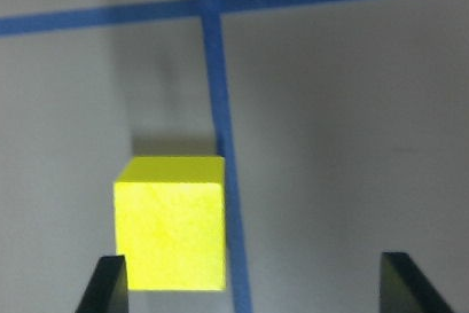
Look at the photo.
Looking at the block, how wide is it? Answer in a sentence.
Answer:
I'd put it at 4.8 cm.
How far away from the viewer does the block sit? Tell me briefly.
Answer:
Approximately 23.8 cm.
